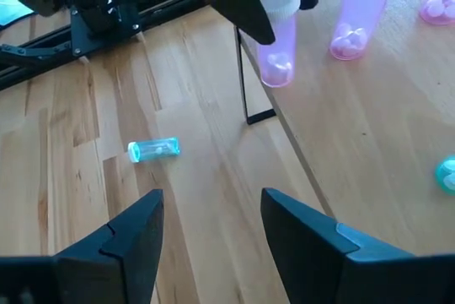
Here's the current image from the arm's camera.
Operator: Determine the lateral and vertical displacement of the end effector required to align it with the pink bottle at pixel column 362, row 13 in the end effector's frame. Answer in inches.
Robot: 4.0 inches to the right / 3.1 inches up
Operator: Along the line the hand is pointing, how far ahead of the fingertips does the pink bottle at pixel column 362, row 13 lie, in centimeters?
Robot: 10.2 centimeters
